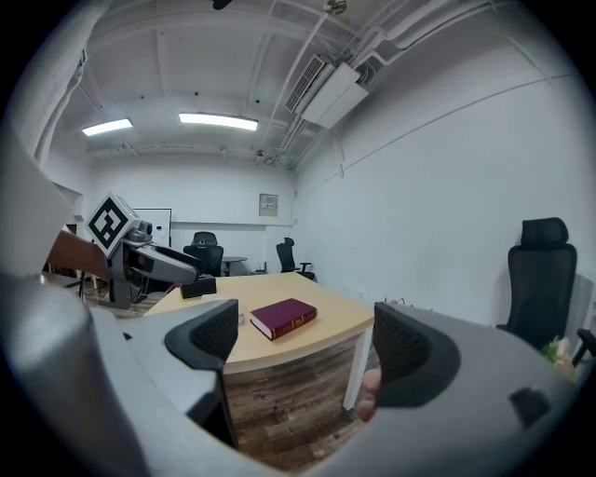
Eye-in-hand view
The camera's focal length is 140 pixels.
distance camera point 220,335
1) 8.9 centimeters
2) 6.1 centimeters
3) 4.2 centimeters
2)
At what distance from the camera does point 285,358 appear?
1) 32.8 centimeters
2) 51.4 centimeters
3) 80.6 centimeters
1)
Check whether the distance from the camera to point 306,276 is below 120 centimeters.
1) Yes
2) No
2)
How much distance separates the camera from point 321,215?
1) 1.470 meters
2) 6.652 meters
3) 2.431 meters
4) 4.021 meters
3)
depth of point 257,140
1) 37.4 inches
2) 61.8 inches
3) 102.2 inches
3)
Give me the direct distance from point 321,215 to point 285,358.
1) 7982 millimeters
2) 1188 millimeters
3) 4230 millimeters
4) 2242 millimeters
4)
